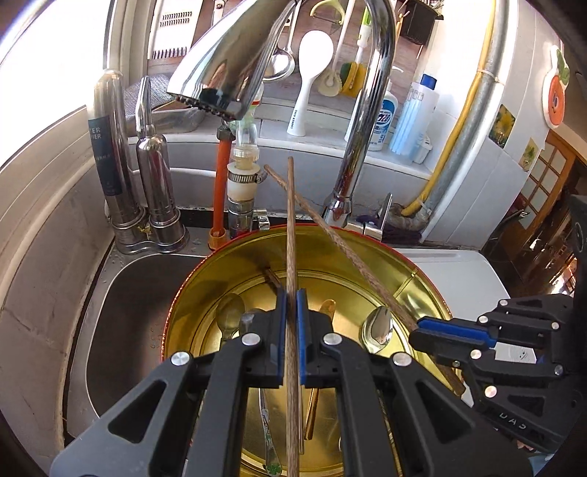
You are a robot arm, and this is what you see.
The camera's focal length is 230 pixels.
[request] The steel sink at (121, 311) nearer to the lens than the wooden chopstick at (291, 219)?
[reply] No.
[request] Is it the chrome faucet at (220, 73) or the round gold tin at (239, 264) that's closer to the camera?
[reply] chrome faucet
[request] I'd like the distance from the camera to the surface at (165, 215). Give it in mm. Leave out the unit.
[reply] 306
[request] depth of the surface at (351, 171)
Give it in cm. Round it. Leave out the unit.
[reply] 28
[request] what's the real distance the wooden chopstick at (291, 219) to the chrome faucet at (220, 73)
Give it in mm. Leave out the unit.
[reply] 109
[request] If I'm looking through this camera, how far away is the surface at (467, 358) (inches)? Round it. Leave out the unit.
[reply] 3
